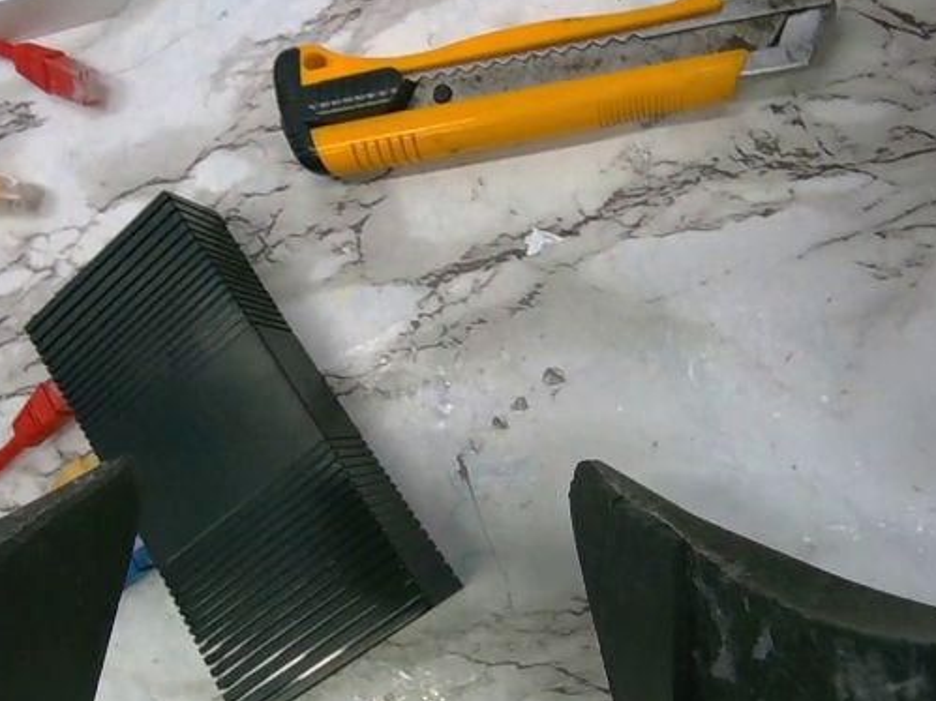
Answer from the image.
In the camera view, does sliding the red plug at pixel (47, 70) away from the yellow utility knife at pixel (548, 79) mean moving it left or right?
Left
Asked which side of the red plug at pixel (47, 70) the yellow utility knife at pixel (548, 79) is on, which answer would be the truth, left or right?
Right
